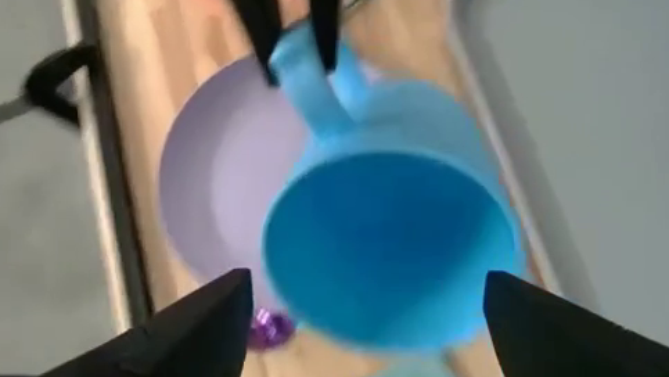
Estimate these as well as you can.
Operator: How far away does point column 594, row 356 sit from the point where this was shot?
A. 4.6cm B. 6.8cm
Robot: B.
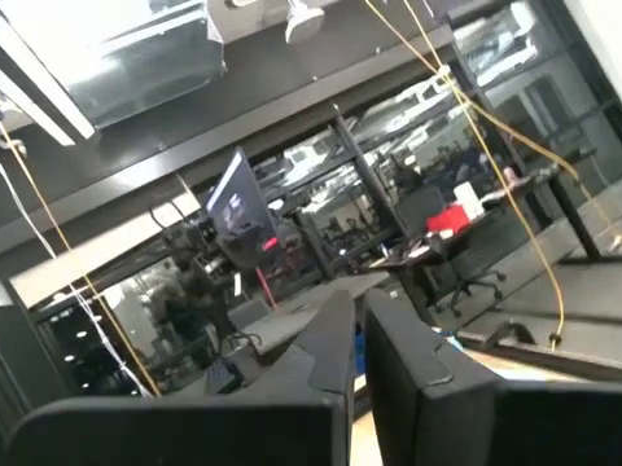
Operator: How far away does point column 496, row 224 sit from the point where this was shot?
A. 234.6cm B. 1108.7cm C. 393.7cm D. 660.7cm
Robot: C.
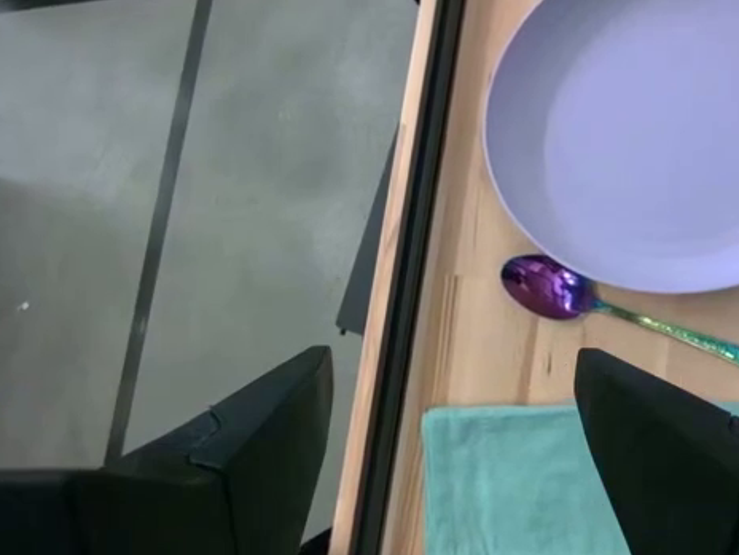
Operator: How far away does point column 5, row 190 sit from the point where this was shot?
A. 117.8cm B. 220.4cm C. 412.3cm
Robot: B.
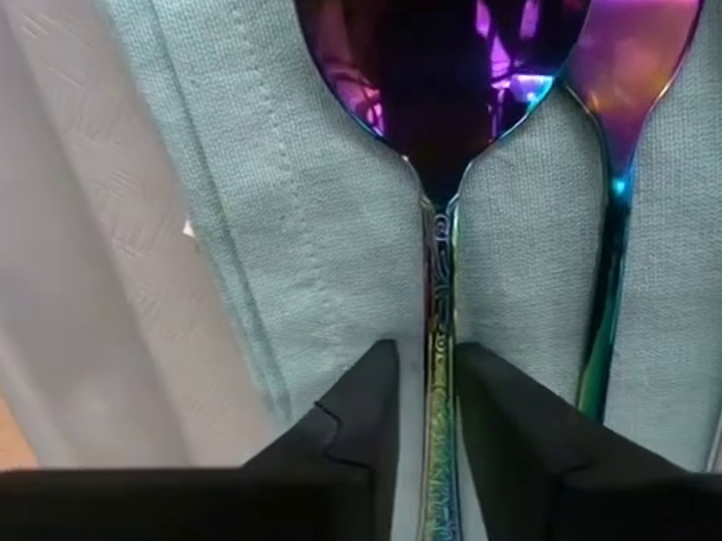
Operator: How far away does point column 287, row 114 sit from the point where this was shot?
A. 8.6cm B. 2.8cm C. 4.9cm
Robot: A.
